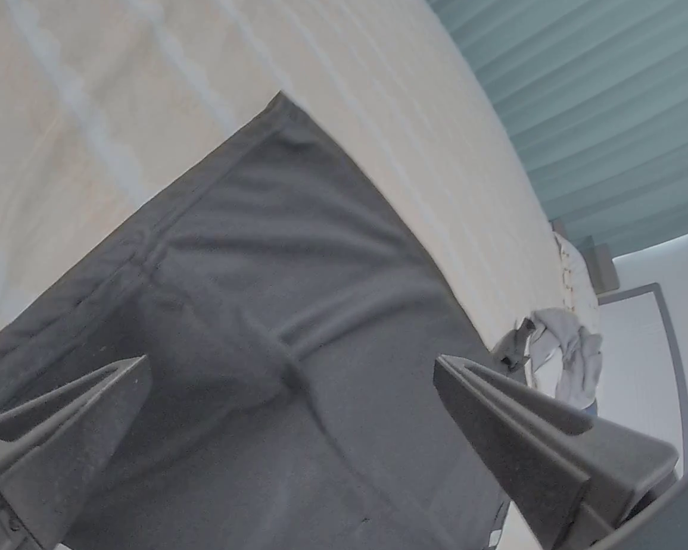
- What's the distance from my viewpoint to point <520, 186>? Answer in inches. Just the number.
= 36.0
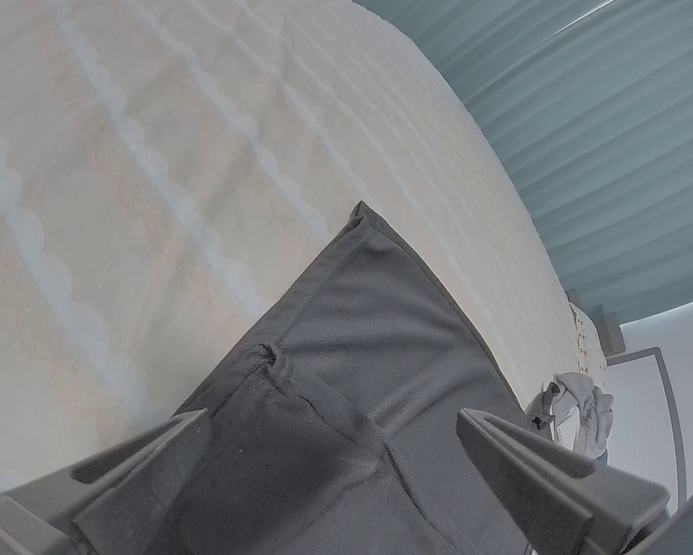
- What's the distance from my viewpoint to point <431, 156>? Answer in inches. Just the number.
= 16.0
